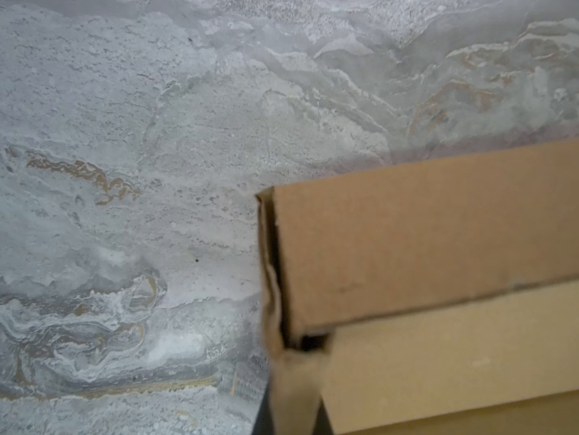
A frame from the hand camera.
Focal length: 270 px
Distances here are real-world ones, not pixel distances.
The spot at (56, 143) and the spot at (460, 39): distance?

263 mm.

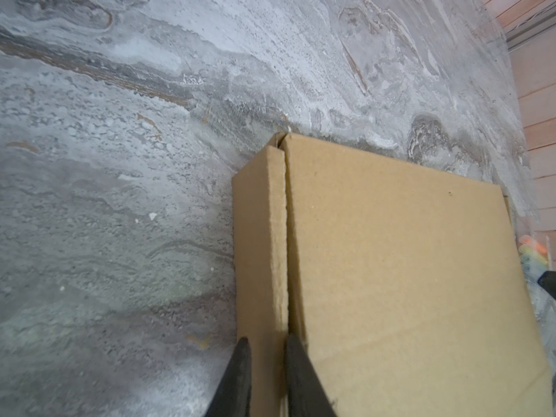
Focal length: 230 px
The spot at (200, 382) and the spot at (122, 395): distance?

36 mm.

